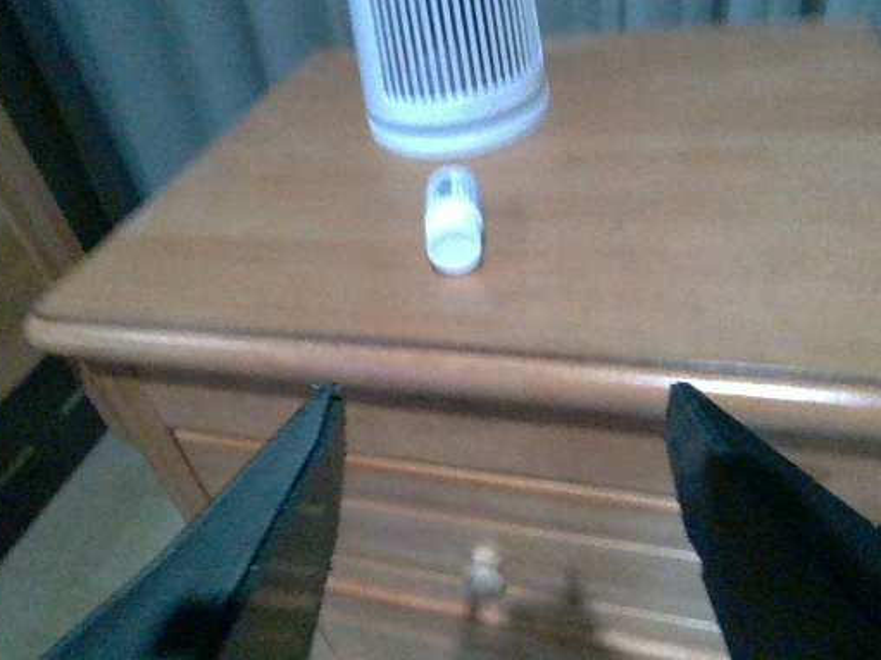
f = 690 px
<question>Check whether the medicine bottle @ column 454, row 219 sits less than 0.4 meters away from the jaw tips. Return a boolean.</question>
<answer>True</answer>
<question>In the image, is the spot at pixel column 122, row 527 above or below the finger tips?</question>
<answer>Below</answer>
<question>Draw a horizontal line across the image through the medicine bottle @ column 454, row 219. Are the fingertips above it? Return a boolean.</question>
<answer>False</answer>
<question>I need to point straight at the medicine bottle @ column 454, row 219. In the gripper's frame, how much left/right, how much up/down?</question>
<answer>Left 0.004 meters and down 0.077 meters</answer>
